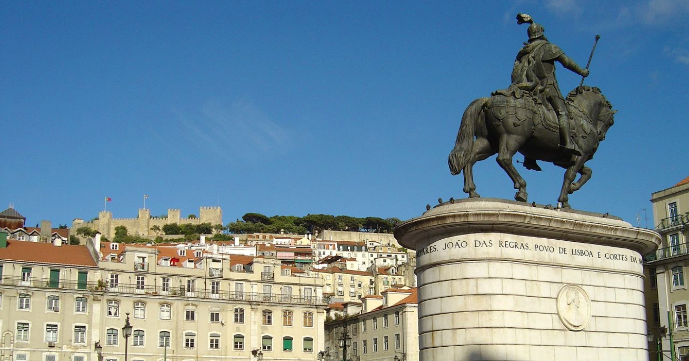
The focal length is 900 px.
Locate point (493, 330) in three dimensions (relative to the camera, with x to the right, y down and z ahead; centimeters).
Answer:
(298, 299, 1803)

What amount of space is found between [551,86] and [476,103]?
1.95 metres

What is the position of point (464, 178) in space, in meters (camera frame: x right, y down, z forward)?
(2.67, -0.03, 20.08)

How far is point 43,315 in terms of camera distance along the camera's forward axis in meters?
65.9

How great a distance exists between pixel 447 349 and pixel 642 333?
16.3 feet

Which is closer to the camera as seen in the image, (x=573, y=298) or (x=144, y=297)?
(x=573, y=298)

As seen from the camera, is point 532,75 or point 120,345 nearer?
point 532,75

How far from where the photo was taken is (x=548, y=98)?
2083cm

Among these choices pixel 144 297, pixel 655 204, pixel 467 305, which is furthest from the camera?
pixel 144 297

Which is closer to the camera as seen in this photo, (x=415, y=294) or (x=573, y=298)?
(x=573, y=298)

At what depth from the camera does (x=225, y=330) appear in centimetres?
7063

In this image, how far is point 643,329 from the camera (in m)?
20.3

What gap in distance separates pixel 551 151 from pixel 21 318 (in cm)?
5365

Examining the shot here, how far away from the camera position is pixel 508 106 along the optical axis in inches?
781

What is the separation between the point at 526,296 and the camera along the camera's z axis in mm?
18577

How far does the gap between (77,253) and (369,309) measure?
2498 centimetres

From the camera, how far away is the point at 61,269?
223 ft

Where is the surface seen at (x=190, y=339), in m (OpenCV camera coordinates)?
(-11.77, 12.13, 69.19)

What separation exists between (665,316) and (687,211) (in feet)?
21.5

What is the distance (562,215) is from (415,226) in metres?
3.18

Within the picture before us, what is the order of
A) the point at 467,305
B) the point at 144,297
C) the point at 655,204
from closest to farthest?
the point at 467,305, the point at 655,204, the point at 144,297

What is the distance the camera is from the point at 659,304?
5606cm

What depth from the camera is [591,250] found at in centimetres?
1990
